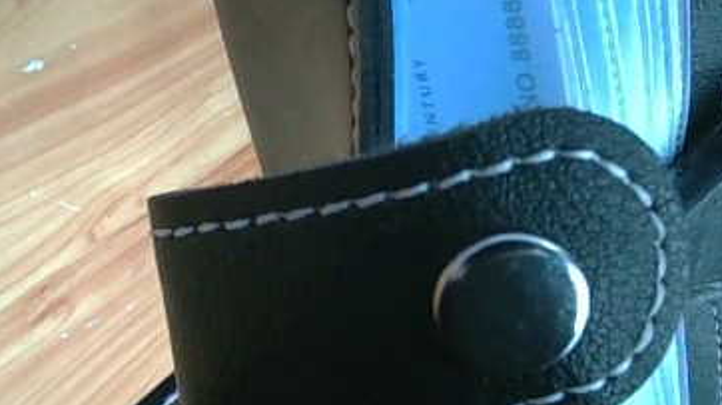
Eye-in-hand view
the dark round snap stud seen at (509, 304) width (real) (m)	0.013
the dark round snap stud seen at (509, 304) camera depth (m)	0.071
viewer distance to the whitish printed credit card seen at (481, 68) (m)	0.098
